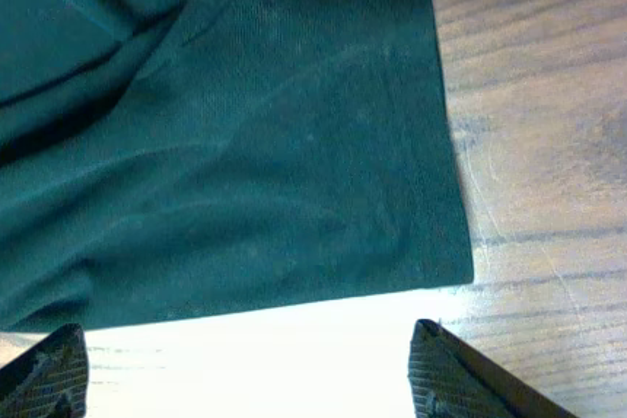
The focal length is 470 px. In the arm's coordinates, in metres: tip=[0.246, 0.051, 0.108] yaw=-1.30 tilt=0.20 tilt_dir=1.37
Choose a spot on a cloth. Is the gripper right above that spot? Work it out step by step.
Cloth: pixel (118, 137)
Spot straight below the gripper: (296, 177)
Gap right in the image ≈ -0.081 m
Gap up in the image ≈ 0.014 m
Image right, in the arm's axes = (cos(yaw), sin(yaw)) = (cos(-1.30), sin(-1.30)) = (0.267, -0.964)
Image up, in the arm's axes = (-sin(yaw), cos(yaw)) = (0.964, 0.267)
Move = gap right * image right + gap up * image up = -0.081 * (0.267, -0.964) + 0.014 * (0.964, 0.267) = (-0.008, 0.082) m
New position = tip + move = (0.246, 0.051) + (-0.008, 0.082) = (0.238, 0.133) m
Distance to move = sqrt((-0.008)^2 + 0.082^2) = 0.082 m
Lined up (within 0.02 m)? 0.082 >= 0.02, so no
